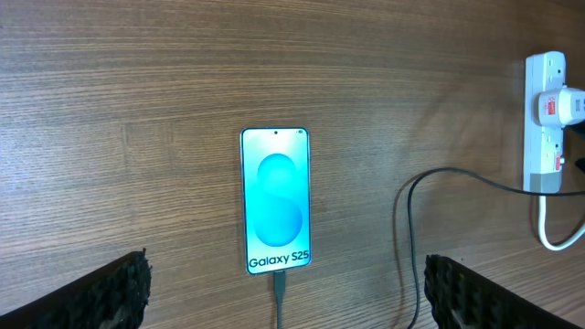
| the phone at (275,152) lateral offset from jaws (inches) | 0.7 left |
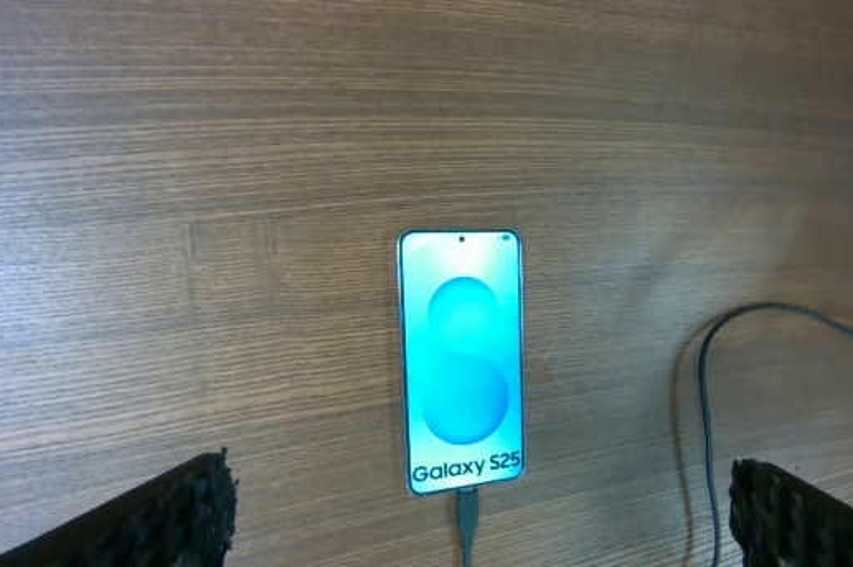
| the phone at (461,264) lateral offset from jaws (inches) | 0.7 left |
